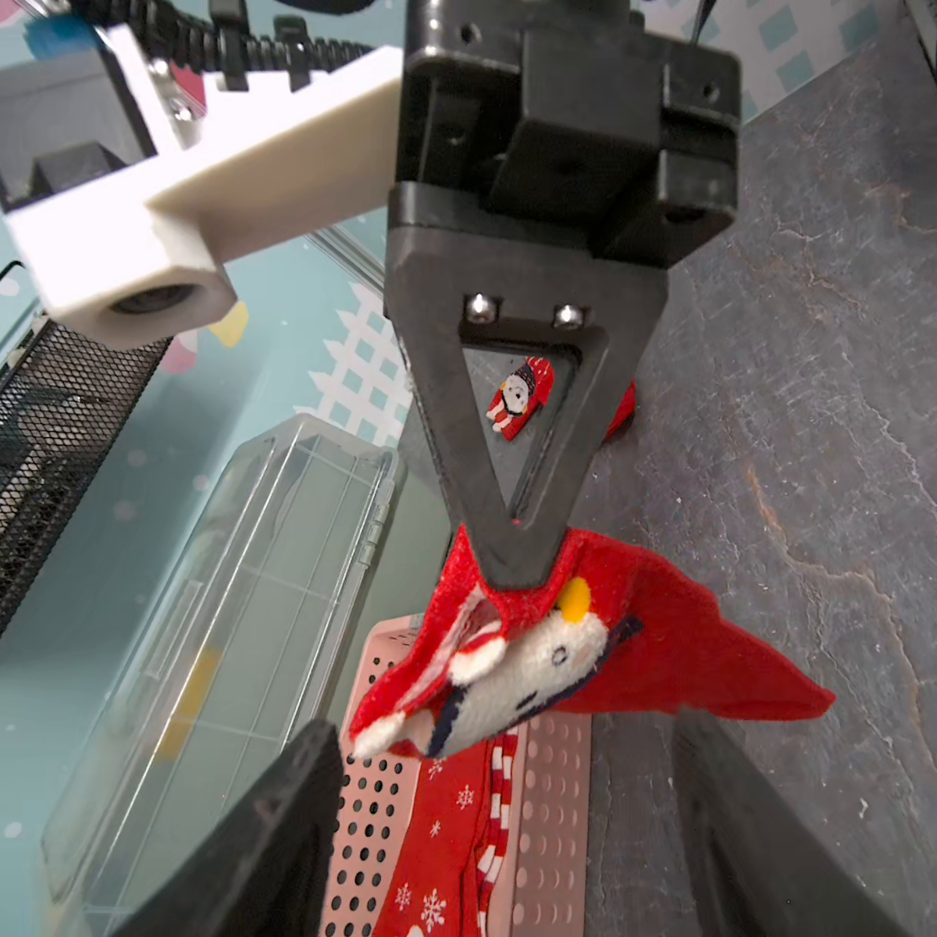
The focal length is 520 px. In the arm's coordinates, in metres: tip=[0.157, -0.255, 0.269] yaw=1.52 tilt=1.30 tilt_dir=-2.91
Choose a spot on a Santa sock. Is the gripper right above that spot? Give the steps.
Santa sock: at (618, 639)
Where the gripper would land: (913, 858)
Gap right in the picture ≈ -0.014 m
Gap up in the picture ≈ 0.043 m
Picture right, in the arm's axes = (cos(yaw), sin(yaw)) = (cos(1.52), sin(1.52)) = (0.051, 0.999)
Picture up, in the arm's axes = (-sin(yaw), cos(yaw)) = (-0.999, 0.051)
Move = gap right · picture right + gap up · picture up = -0.014 · (0.051, 0.999) + 0.043 · (-0.999, 0.051) = (-0.044, -0.012) m
New position = tip + move = (0.157, -0.255) + (-0.044, -0.012) = (0.113, -0.267) m
Distance to move = √((-0.044)² + (-0.012)²) = 0.046 m
Lined up (within 0.02 m)? 0.046 ≥ 0.02, so no
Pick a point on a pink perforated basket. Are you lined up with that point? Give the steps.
Pink perforated basket: at (539, 886)
Where the gripper would land: (913, 858)
Gap right in the picture ≈ -0.176 m
Gap up in the picture ≈ -0.005 m
Picture right, in the arm's axes = (cos(yaw), sin(yaw)) = (cos(1.52), sin(1.52)) = (0.051, 0.999)
Picture up, in the arm's axes = (-sin(yaw), cos(yaw)) = (-0.999, 0.051)
Move = gap right · picture right + gap up · picture up = -0.176 · (0.051, 0.999) + (-0.005) · (-0.999, 0.051) = (-0.004, -0.176) m
New position = tip + move = (0.157, -0.255) + (-0.004, -0.176) = (0.153, -0.431) m
Distance to move = √((-0.004)² + (-0.176)²) = 0.176 m
Lined up (within 0.02 m)? 0.176 ≥ 0.02, so no
